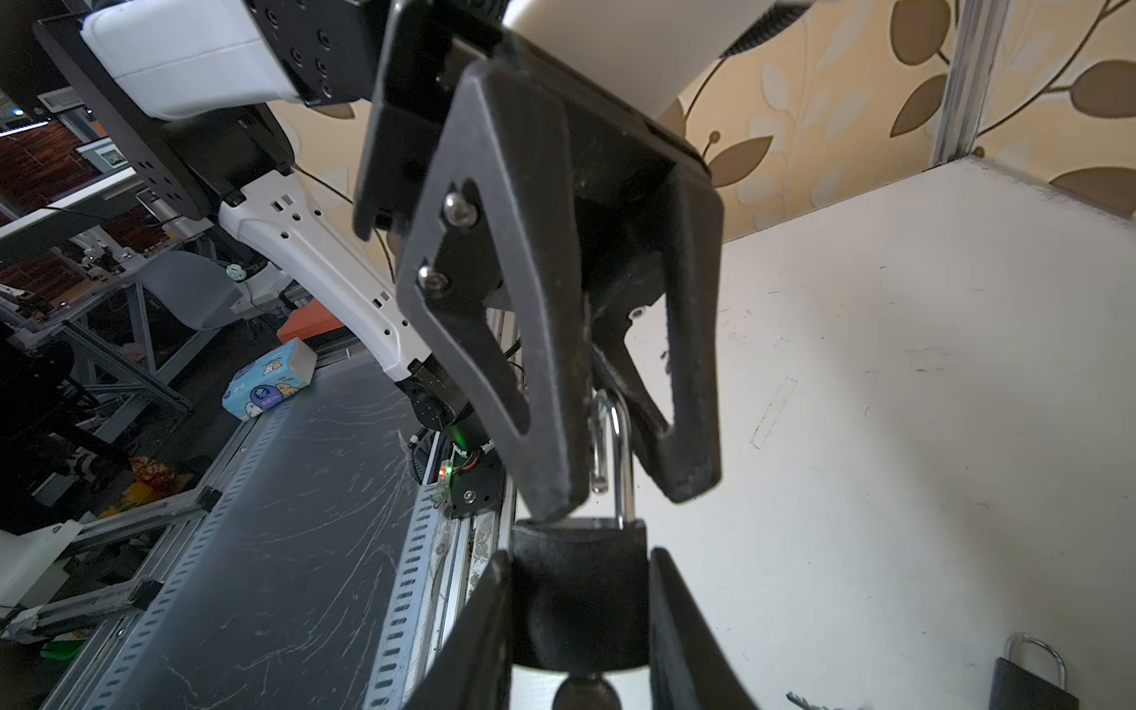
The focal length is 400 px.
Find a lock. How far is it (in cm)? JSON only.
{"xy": [577, 558], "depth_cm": 8.8}
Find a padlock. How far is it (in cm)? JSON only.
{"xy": [1012, 676], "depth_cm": 23.3}
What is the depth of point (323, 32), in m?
0.163
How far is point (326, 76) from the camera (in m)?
0.178
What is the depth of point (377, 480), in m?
0.531
